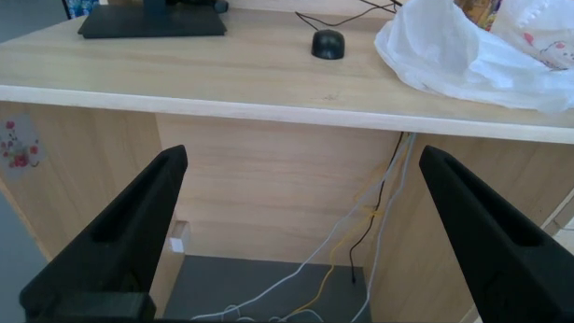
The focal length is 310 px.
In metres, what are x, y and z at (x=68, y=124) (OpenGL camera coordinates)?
(-0.392, 0.066, -0.553)

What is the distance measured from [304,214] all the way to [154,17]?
770 mm

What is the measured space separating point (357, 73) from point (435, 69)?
3.97 inches

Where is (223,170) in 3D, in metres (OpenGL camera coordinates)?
(-0.203, -0.032, -1.001)

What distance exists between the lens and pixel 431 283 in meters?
0.734

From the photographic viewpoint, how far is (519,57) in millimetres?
292

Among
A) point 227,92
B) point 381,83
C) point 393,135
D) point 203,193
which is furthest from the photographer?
point 203,193

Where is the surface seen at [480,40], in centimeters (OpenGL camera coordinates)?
(18.9, 11.8, -30.5)

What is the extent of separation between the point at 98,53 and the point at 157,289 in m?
0.839

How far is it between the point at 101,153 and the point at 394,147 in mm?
760

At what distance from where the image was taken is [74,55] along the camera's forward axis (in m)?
0.418

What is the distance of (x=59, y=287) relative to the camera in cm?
6.7

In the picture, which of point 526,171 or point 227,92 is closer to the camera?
point 227,92

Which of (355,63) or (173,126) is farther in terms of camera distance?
(173,126)

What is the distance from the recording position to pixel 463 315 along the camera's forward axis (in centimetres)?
61.3

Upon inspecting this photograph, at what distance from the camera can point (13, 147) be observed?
452mm

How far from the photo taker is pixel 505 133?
13.30 inches

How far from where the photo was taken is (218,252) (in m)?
1.274

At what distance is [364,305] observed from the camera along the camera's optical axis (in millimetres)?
1149

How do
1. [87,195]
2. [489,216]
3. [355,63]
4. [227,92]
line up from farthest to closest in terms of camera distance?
[87,195]
[355,63]
[227,92]
[489,216]

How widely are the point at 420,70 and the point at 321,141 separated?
0.538 meters

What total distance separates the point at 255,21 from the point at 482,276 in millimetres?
642

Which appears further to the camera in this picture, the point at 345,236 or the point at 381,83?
the point at 345,236
